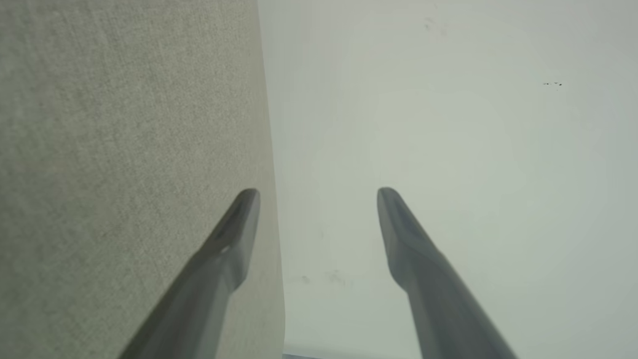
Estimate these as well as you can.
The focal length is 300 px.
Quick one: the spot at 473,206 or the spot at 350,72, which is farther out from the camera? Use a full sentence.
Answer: Of the spot at 350,72 and the spot at 473,206, the more remote from the camera is the spot at 473,206.
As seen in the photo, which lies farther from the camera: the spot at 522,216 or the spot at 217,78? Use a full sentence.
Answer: Comparing the spot at 522,216 with the spot at 217,78, the object at greater depth is the spot at 522,216.
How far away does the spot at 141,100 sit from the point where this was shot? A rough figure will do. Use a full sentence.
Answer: The camera sees the spot at 141,100 at a depth of 159 mm.
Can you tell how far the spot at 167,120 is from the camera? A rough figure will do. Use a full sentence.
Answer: The photo places the spot at 167,120 at a depth of 181 mm.
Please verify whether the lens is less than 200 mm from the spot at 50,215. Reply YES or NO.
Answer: YES
